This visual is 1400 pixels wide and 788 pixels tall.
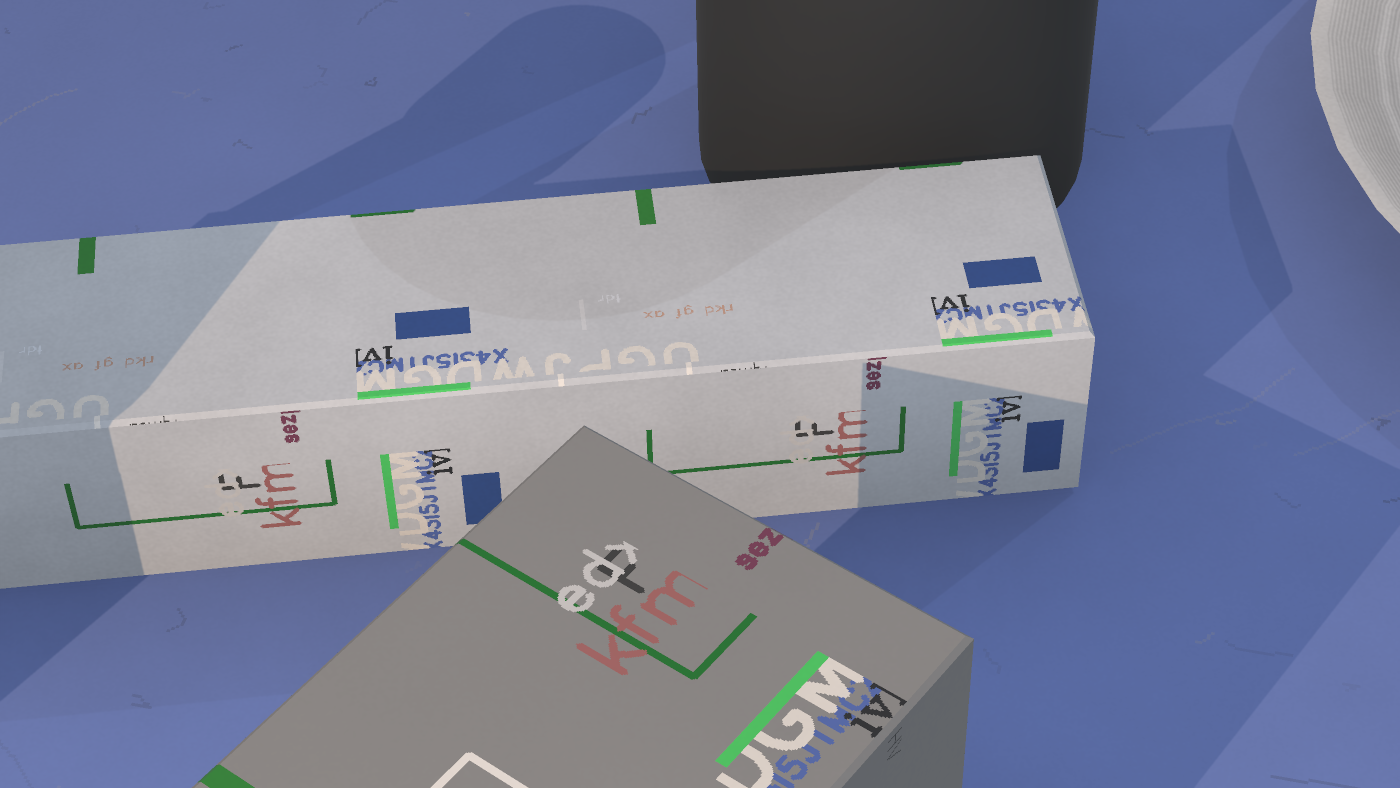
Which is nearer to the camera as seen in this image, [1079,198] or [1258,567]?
[1258,567]

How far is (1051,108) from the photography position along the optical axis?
507 millimetres

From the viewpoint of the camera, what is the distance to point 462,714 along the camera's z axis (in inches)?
14.10

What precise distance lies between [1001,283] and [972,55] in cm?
4.6

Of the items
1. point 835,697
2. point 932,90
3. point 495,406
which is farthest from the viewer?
point 932,90

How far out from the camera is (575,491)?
1.261 ft

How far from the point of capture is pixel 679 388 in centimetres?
45.2

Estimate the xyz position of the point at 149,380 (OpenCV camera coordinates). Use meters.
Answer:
(-0.087, -0.002, 0.450)

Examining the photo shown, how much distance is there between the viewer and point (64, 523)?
45.8 cm

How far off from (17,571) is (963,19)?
18.1cm

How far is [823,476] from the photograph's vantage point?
18.51 inches

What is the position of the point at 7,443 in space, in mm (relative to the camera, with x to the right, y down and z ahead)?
(-108, 8, 444)

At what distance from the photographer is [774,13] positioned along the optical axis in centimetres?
48.8

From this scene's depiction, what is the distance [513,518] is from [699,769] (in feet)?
0.160

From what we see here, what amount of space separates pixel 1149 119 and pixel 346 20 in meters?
0.161

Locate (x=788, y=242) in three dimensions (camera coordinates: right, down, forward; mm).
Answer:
(15, -25, 470)

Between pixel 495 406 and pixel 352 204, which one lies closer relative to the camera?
pixel 495 406

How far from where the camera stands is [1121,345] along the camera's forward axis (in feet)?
1.653

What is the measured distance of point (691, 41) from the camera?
566mm

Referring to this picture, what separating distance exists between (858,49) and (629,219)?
49mm

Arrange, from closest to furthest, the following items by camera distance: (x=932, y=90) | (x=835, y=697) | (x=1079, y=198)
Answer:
1. (x=835, y=697)
2. (x=932, y=90)
3. (x=1079, y=198)

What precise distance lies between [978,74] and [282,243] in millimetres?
122
